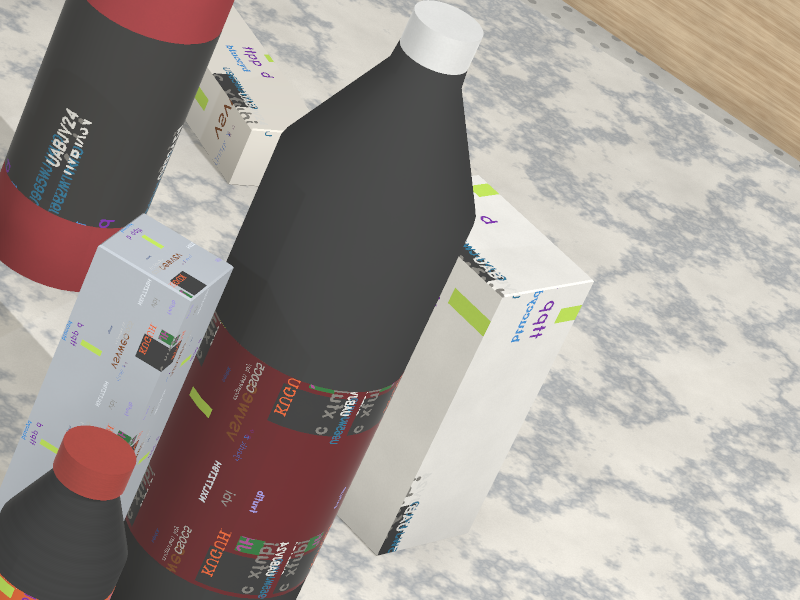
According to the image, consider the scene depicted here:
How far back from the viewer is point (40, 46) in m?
1.827

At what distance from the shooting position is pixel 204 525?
138.8 centimetres

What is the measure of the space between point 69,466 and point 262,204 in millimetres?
147

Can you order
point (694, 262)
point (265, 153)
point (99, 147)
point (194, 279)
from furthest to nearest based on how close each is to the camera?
point (694, 262), point (265, 153), point (99, 147), point (194, 279)

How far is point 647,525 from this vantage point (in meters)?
1.659

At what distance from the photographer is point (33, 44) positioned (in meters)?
1.826

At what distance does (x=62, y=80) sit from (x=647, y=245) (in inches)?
18.05

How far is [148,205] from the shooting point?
163.2cm

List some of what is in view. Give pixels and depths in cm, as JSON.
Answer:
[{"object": "bottle", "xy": [311, 328], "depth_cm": 133.4}]

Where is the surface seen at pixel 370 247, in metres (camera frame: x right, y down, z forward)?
(-0.012, -0.021, 1.313)

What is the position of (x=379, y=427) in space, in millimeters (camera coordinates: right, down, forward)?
(-10, 60, 1532)

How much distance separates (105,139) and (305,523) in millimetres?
276

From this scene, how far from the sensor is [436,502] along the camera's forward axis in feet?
5.080

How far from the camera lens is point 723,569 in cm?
165.2

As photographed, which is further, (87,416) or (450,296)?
(450,296)

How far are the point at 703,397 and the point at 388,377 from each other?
0.458 metres

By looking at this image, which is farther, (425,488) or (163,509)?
(425,488)

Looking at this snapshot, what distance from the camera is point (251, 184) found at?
1787 mm
